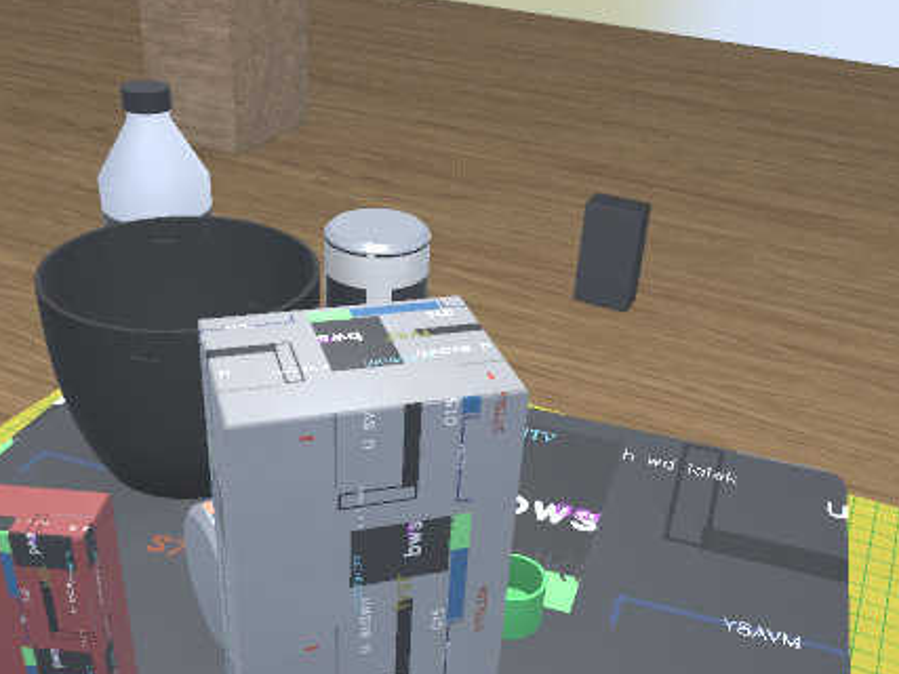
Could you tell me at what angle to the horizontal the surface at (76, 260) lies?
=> roughly 90°
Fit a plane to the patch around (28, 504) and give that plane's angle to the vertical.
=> roughly 90°
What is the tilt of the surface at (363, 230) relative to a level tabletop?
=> roughly 1°
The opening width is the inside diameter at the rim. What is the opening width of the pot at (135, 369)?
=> roughly 14.9 centimetres
